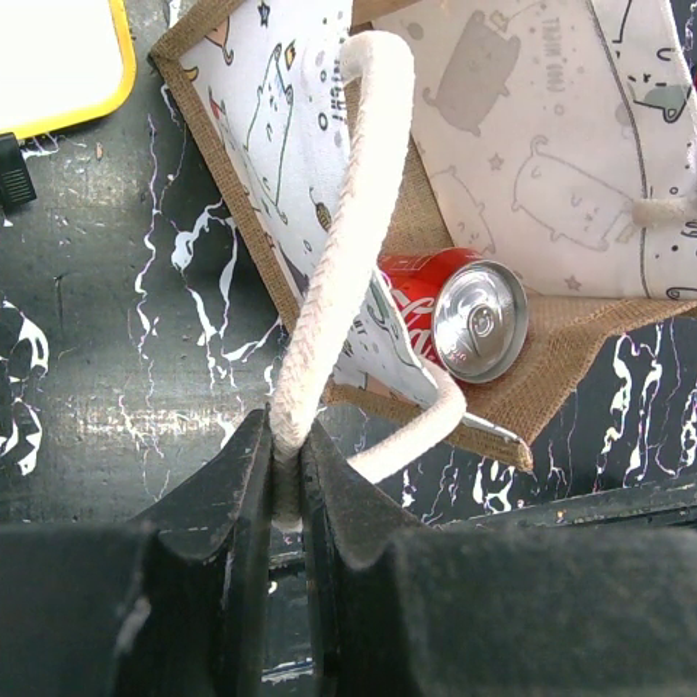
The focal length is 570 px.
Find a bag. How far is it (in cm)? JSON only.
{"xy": [250, 68], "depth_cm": 20.5}
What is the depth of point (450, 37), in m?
0.291
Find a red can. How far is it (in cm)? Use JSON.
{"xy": [459, 301], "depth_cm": 24.0}
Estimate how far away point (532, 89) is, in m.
0.279
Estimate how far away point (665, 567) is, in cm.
3.3
